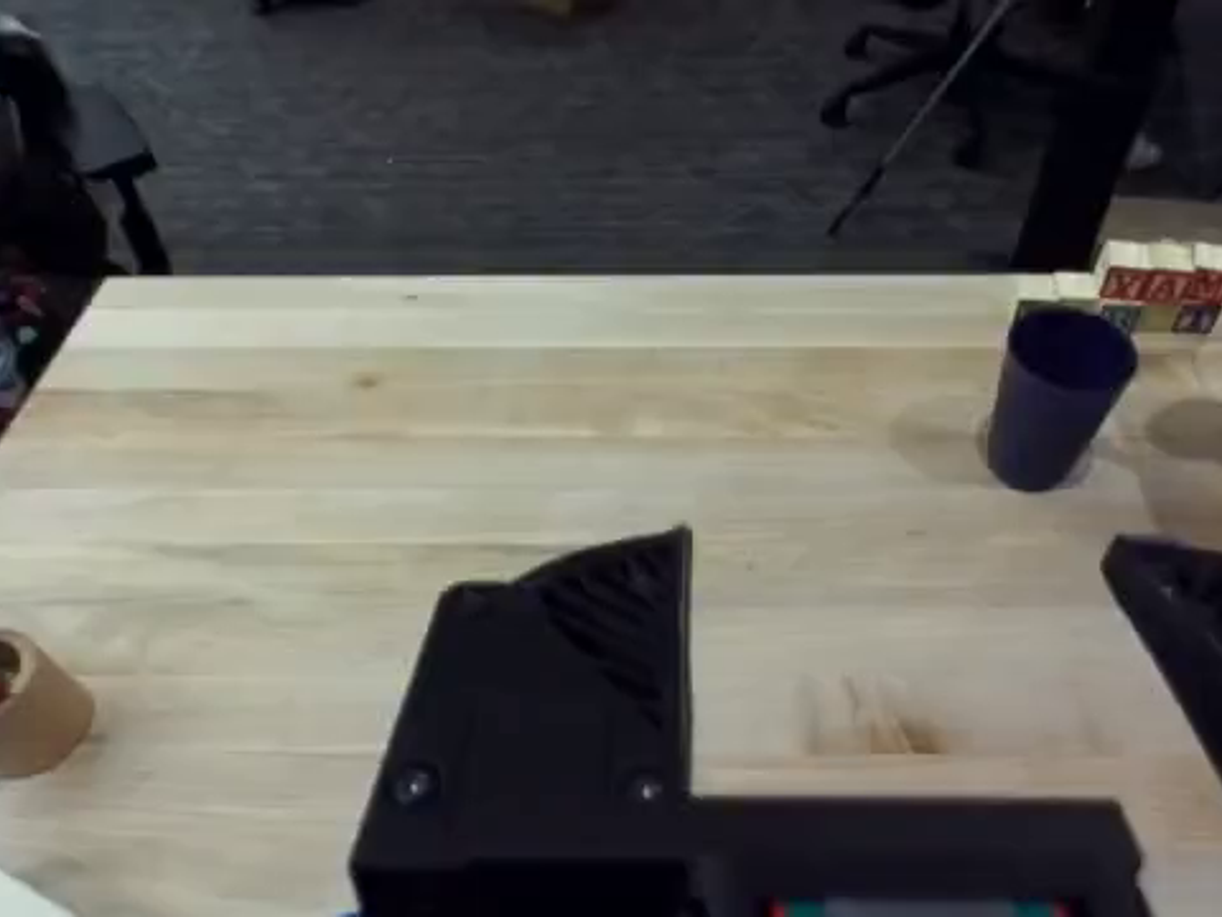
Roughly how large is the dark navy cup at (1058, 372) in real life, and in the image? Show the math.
Real size: about 11.3 cm
Endpoints: (994, 473), (1094, 316)
Size in the image = sqrt((1094 - 994)^2 + (473 - 316)^2) = 186 px
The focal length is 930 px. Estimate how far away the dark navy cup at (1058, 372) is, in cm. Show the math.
Distance = focal length * real size / size in the image = 930 * 11.3 / 186 = 56.5 cm
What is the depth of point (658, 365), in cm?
65.3
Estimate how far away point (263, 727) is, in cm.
49.9
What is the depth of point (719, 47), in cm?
250.2
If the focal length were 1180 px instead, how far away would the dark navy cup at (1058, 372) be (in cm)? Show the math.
Distance = focal length * real size / size in the image = 1180 * 11.3 / 186 = 71.7 cm
